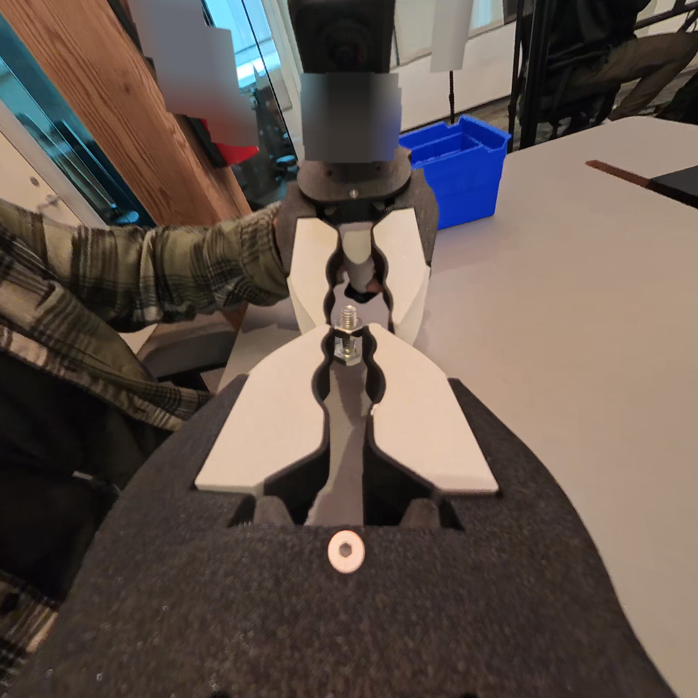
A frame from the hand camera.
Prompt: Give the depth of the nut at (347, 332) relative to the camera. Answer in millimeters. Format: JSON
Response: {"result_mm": 136}

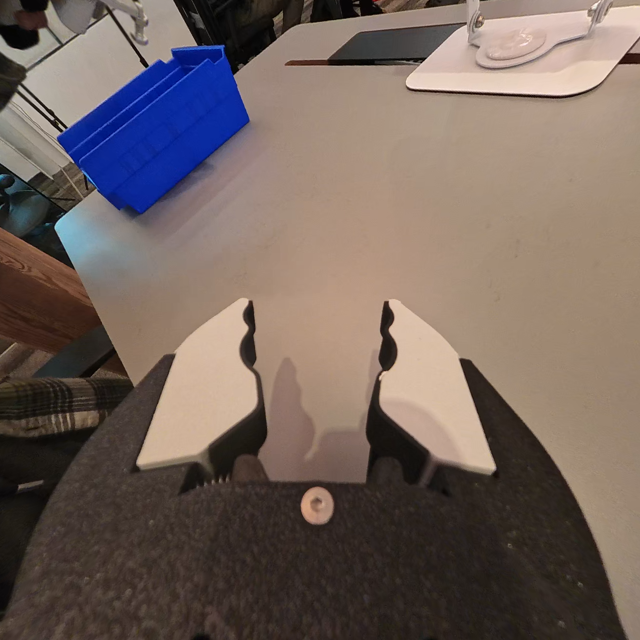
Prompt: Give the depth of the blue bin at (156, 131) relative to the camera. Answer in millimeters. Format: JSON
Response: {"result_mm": 409}

